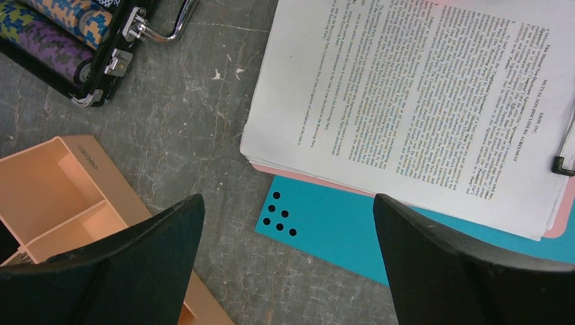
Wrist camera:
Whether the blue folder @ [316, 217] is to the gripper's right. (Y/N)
Y

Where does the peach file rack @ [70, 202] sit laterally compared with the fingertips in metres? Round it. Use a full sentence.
Seen from the wrist camera, the peach file rack @ [70, 202] is offset from the fingertips by 0.25 m left.

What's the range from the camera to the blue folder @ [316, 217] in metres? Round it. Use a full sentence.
The blue folder @ [316, 217] lies at roughly 0.30 m from the camera.

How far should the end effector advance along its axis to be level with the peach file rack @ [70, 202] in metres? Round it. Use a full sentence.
Along the tool axis, the peach file rack @ [70, 202] sits beyond the tool tip by 0.10 m.

